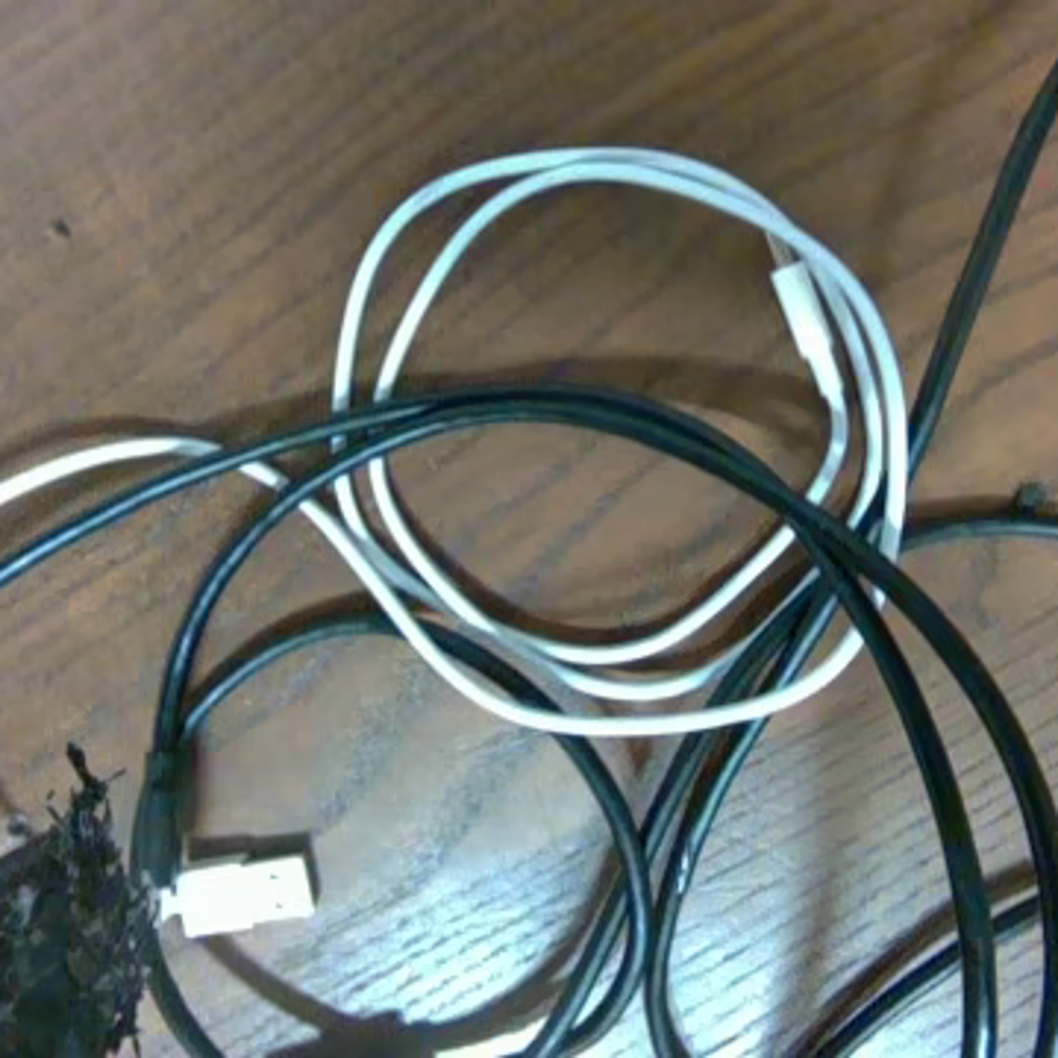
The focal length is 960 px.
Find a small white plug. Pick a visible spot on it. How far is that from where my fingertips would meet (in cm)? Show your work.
Where the fingertips would meet: pixel (574, 875), depth ≈ 9.5 cm
Small white plug: pixel (236, 891), depth ≈ 19.3 cm
Forward = object depth - fingertip depth = 19.3 - 9.5 = 9.8 cm
Right of the fingertips ≈ -6.9 cm
Down from the fingertips ≈ 4.0 cm
Straight-line distance = √(forward² + right² + down²) = √(9.8² + (-6.9)² + 4.0²) = 12.6 cm
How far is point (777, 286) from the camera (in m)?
0.182
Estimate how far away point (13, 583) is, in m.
0.191
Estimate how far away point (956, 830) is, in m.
0.179
